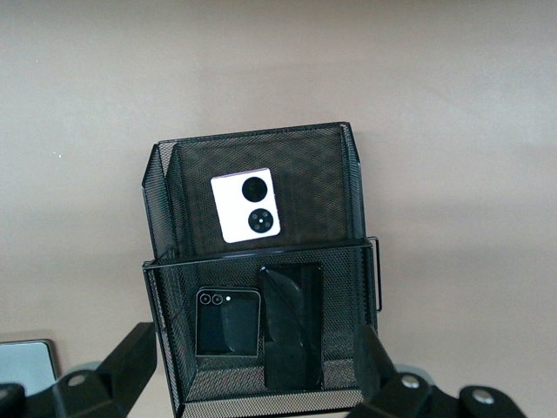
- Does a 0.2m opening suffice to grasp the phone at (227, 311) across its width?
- yes
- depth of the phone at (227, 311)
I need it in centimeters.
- 38.0cm
